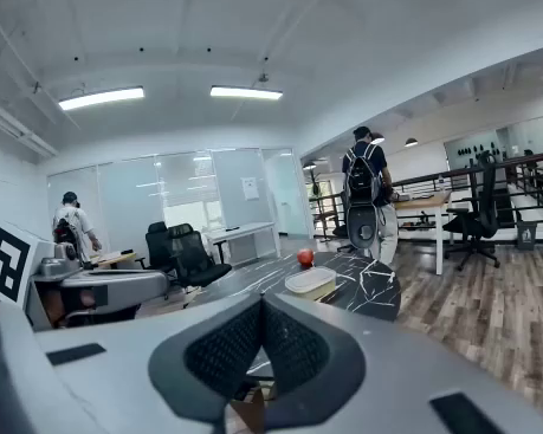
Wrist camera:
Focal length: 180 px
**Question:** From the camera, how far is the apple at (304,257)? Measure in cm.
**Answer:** 86.2

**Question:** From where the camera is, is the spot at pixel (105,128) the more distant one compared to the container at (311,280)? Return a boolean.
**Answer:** true

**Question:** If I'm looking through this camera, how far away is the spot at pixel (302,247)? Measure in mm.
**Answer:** 3842

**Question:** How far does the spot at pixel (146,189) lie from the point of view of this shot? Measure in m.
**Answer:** 2.759

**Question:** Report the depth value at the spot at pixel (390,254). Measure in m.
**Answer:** 1.711

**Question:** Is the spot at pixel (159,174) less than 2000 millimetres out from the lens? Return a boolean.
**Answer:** false

